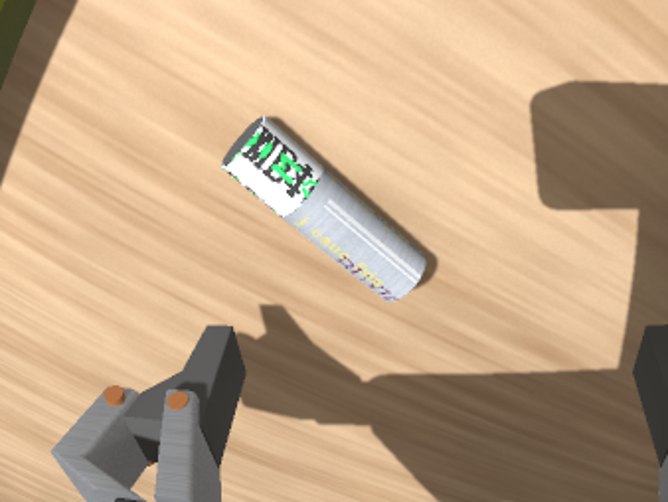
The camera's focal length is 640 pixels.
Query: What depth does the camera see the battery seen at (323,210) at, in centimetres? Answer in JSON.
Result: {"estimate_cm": 13}
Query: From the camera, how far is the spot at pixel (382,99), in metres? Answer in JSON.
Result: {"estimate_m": 0.13}
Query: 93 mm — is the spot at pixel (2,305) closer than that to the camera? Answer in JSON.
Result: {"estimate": false}
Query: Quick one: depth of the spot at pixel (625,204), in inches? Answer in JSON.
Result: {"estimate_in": 5}
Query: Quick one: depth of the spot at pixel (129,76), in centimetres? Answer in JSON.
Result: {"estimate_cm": 13}
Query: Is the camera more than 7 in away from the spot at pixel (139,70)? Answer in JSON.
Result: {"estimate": false}
